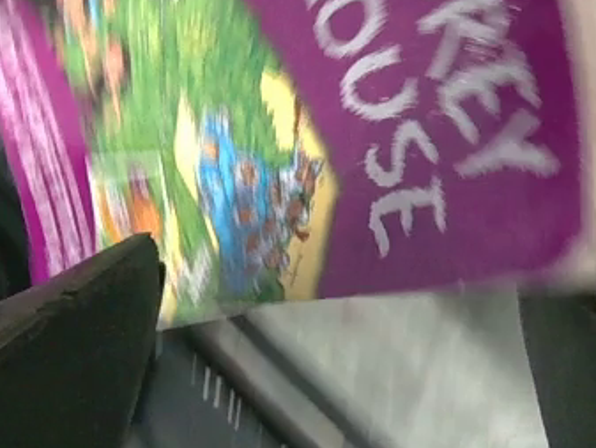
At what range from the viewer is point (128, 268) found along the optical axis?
0.13 metres

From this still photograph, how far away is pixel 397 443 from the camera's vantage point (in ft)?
0.66

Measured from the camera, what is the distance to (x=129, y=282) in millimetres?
135

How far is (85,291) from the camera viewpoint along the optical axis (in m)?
0.12

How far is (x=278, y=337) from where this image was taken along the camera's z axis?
22.0cm

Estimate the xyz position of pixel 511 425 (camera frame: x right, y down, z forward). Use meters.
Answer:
(0.053, 0.050, 0.172)

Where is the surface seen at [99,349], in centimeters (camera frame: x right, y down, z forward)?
(-3.3, 2.1, 12.1)

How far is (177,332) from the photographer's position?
258 millimetres

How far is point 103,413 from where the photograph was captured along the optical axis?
0.12 m

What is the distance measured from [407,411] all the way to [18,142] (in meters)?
0.14

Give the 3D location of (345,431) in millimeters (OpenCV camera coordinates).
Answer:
(15, 62, 215)

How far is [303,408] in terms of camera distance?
8.88 inches

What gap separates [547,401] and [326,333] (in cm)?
8.8

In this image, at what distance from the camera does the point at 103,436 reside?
124 mm
